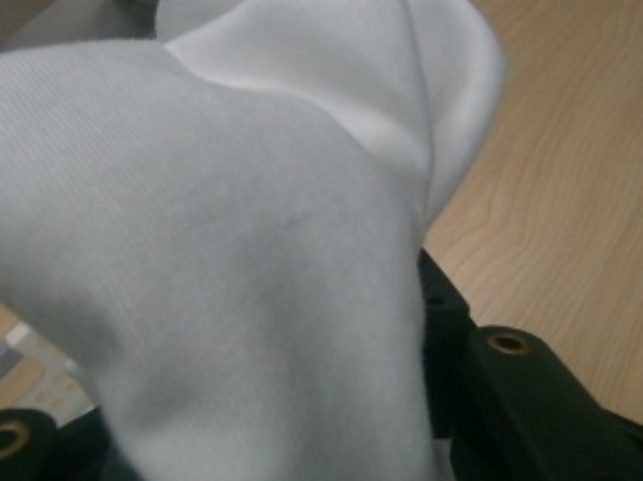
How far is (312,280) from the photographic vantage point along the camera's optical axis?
6.3 cm

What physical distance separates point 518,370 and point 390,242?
1.04 inches

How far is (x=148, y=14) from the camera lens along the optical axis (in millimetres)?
1753

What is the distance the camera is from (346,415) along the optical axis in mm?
65

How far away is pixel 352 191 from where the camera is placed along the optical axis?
0.222 ft

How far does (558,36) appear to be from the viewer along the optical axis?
0.439m

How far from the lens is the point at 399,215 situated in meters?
0.073

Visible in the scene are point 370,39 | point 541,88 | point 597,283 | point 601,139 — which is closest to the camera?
point 370,39

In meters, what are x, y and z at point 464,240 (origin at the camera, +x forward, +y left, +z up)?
(0.347, -0.097, 0.000)

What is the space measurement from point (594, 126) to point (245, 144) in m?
0.391

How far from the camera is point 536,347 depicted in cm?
8.0

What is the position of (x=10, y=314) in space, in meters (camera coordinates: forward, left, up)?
(0.380, 0.261, -0.062)

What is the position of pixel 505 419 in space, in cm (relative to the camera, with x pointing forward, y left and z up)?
(6.5, -2.3, -2.3)

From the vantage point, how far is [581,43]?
1.411 ft

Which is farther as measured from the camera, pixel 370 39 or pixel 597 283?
pixel 597 283

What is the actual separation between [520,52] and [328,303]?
444 millimetres

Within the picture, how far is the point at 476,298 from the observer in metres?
0.323

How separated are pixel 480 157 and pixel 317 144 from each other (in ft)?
1.126

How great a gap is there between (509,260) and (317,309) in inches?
11.69

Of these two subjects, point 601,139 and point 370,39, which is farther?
point 601,139

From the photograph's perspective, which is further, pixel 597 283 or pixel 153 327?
pixel 597 283

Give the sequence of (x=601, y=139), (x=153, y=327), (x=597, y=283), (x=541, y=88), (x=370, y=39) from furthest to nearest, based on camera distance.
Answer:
(x=541, y=88)
(x=601, y=139)
(x=597, y=283)
(x=370, y=39)
(x=153, y=327)
